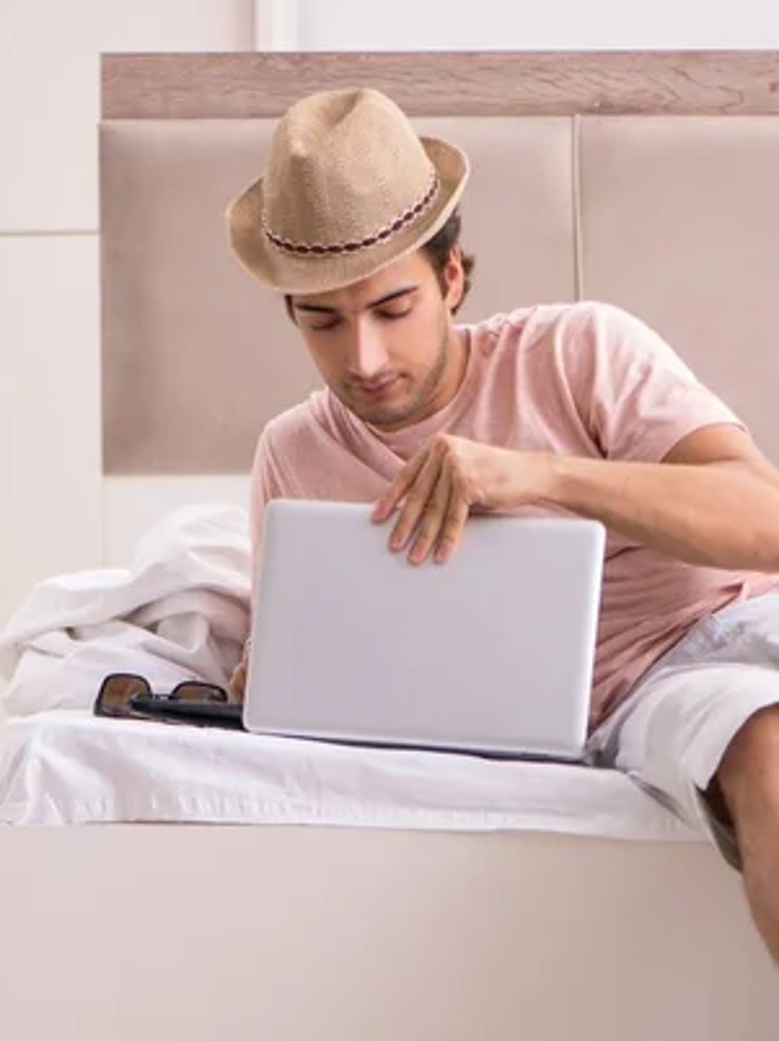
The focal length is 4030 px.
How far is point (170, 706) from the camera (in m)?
4.200
